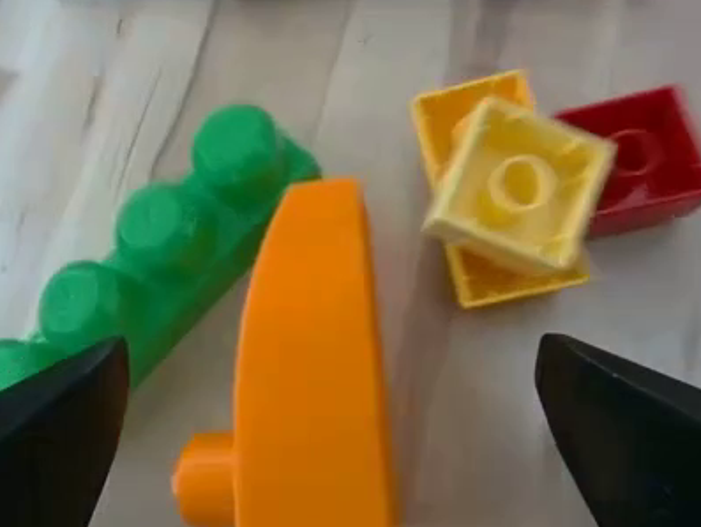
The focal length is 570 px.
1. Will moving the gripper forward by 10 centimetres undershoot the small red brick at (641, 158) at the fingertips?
Nope
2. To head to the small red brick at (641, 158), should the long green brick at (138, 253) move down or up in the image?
Up
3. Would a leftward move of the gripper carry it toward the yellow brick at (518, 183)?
Nope
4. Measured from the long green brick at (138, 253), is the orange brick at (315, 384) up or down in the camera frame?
Down
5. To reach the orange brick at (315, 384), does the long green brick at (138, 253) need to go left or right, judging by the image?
Right
